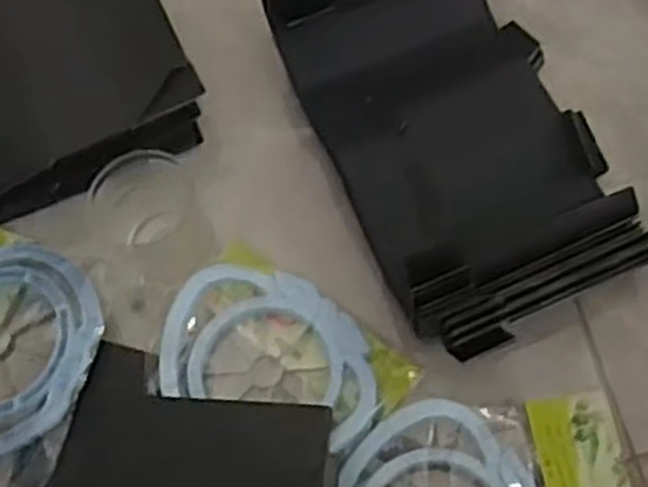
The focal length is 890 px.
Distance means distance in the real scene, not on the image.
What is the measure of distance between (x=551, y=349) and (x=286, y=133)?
288mm

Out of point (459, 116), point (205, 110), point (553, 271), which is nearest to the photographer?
point (553, 271)

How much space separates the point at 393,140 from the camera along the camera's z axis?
0.687m

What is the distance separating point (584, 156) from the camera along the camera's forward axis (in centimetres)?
68.9

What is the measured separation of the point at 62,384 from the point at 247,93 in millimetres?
297

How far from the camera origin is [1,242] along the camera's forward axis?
733mm

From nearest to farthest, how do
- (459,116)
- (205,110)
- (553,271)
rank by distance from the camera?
(553,271) < (459,116) < (205,110)

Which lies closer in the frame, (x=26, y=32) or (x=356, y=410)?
(x=356, y=410)

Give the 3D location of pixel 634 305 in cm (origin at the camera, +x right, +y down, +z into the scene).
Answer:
(24.6, 4.9, 70.4)

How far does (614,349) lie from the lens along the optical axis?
68.9 cm

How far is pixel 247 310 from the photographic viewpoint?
0.690 metres

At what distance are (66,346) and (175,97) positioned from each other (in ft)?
0.704

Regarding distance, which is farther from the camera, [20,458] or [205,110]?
[205,110]

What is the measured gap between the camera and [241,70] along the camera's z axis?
794 millimetres

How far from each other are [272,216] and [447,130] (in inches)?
6.45

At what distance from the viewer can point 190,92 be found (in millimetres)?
724

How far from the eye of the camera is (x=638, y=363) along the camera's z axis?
69.6 centimetres

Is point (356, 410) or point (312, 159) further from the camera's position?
point (312, 159)

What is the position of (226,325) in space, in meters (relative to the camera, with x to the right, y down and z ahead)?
(-0.074, 0.062, 0.685)

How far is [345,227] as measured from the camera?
29.17 inches

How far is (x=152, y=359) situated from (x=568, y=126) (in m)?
0.369

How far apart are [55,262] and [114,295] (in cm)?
7.4

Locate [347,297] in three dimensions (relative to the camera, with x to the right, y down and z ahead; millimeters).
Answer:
(19, 43, 711)
